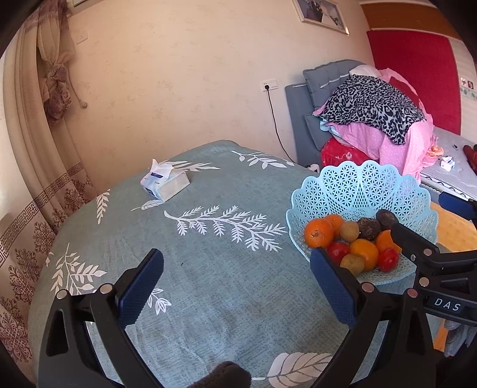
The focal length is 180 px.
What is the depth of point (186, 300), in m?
0.211
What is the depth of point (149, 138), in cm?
109.0
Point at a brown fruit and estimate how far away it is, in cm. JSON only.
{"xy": [350, 229], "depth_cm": 18.6}
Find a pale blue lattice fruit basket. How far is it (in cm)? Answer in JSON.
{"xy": [350, 190], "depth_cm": 26.7}
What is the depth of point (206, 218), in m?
0.349
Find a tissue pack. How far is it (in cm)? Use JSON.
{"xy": [163, 182], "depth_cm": 42.5}
